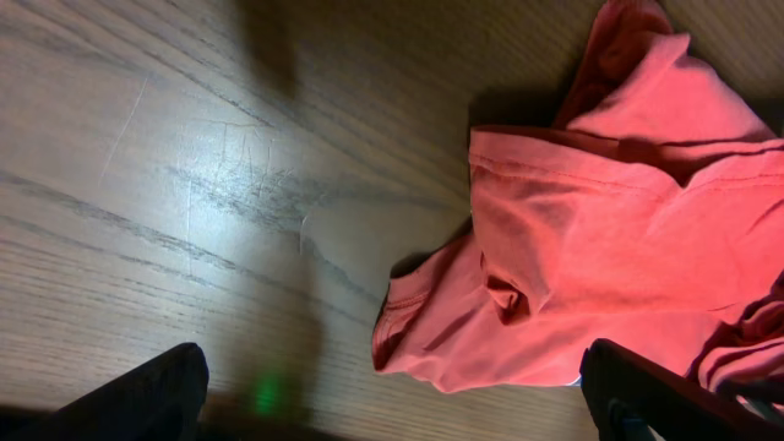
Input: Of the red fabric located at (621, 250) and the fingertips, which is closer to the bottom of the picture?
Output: the fingertips
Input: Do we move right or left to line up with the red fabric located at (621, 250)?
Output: right
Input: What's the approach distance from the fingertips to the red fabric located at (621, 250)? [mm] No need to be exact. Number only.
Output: 128
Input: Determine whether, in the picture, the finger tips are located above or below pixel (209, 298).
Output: below
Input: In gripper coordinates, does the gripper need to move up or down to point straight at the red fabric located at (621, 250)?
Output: down
